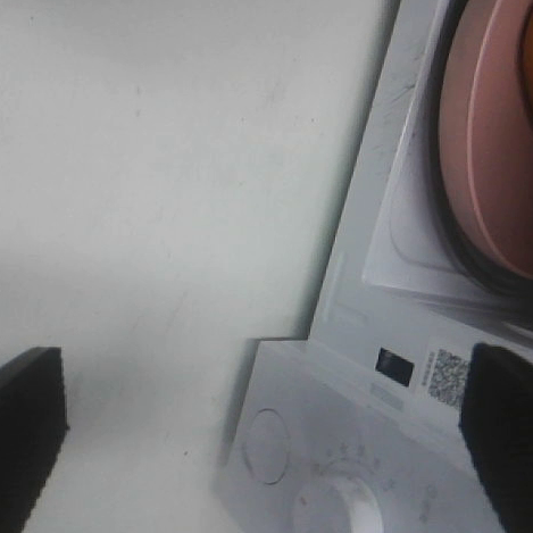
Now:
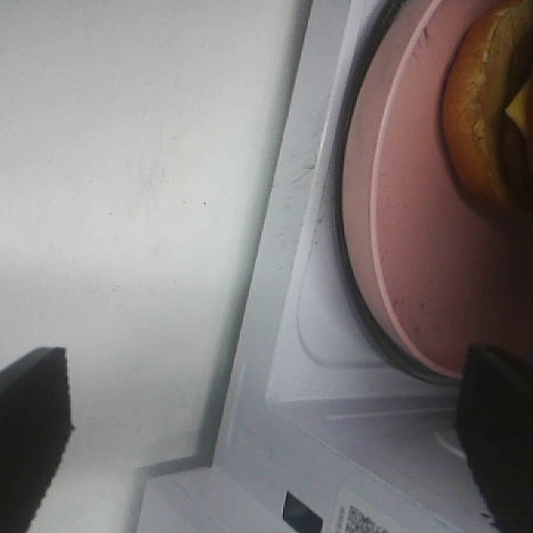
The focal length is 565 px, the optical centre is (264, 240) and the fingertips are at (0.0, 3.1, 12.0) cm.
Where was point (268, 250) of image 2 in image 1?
[367, 160]
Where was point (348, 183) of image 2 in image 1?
[448, 96]
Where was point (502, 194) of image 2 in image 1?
out of view
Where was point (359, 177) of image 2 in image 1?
[461, 88]
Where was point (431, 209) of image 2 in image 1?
[507, 137]
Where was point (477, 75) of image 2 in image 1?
out of view
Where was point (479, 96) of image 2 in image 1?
out of view
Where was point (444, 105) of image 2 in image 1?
[527, 40]
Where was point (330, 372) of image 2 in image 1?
[413, 269]
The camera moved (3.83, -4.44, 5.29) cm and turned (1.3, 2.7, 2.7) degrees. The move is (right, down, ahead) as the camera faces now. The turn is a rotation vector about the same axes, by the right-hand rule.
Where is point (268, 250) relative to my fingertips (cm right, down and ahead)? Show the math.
Same point in image 1: (367, 160)
Lens distortion: small
Corrected for the turn = (367, 160) rotated by (-1.3, -2.7, -2.7) degrees = (336, 169)
Parallax in y = 169 − 250 = -81 px
Pixels from centre = 169 − 240 = -71 px
Depth = (focal length × move down − pixels from centre × move ahead) / parallax = (565 × (-4.44) − (-71) × 5.29) / (-81) = (-2508.6 − (-375.59)) / (-81) = -2133.01 / (-81) = 26.3 cm
Right of the camera = (x − centre x) × depth / focal length = (268 − 264) × 26.3 / 565 = 0.2 cm
Down from the camera = (y − centre y) × depth / focal length = (250 − 240) × 26.3 / 565 = 0.5 cm
Offset = (right, down, depth) − fingertips = (0.2, 0.5, 26.3) − (0.0, 3.1, 12.0) = (0.2, -2.6, 14.3) cm
If I closed now, would that point be between the fingertips? no
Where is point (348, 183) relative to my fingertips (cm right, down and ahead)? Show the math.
Same point in image 1: (448, 96)
Lens distortion: small
Corrected for the turn = (448, 96) rotated by (-1.3, -2.7, -2.7) degrees = (412, 104)
Parallax in y = 104 − 183 = -79 px
Pixels from centre = 104 − 240 = -136 px
Depth = (focal length × move down − pixels from centre × move ahead) / parallax = (565 × (-4.44) − (-136) × 5.29) / (-79) = (-2508.6 − (-719.44)) / (-79) = -1789.16 / (-79) = 22.6 cm
Right of the camera = (x − centre x) × depth / focal length = (348 − 264) × 22.6 / 565 = 3.4 cm
Down from the camera = (y − centre y) × depth / focal length = (183 − 240) × 22.6 / 565 = -2.3 cm
Offset = (right, down, depth) − fingertips = (3.4, -2.3, 22.6) − (0.0, 3.1, 12.0) = (3.4, -5.4, 10.6) cm
If I closed now, would that point be between the fingertips? no
